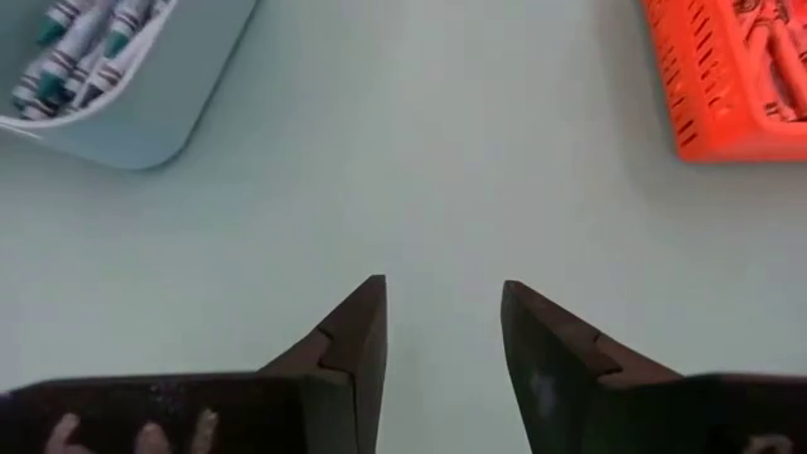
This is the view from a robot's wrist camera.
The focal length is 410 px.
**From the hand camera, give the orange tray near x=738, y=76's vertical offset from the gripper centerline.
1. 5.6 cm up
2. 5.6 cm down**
1

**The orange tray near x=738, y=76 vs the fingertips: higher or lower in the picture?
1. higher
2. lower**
1

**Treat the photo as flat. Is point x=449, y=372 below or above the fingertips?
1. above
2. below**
2

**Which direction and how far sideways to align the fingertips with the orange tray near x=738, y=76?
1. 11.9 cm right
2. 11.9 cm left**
1

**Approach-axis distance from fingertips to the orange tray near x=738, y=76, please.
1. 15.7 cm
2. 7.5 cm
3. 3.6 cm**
2

